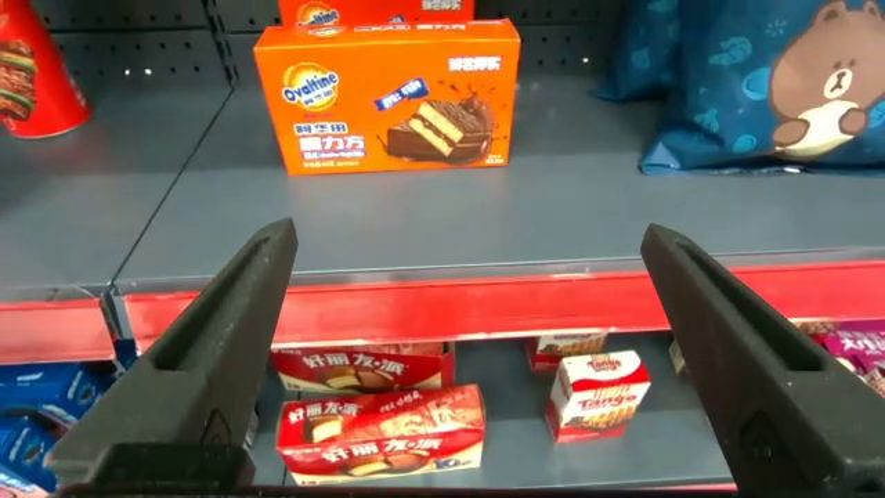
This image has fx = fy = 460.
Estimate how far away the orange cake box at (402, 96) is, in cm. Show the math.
Physical size ≈ 18.5 cm
Edges: (267, 101), (515, 93)
Size in the image = √((515 − 267)² + (101 − 93)²) = 248 px
Depth = focal length × physical size ÷ size in the image = 460 × 18.5 ÷ 248 = 34.3 cm
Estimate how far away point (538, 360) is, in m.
0.647
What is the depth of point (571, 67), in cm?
52.9
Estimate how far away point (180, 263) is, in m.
0.294
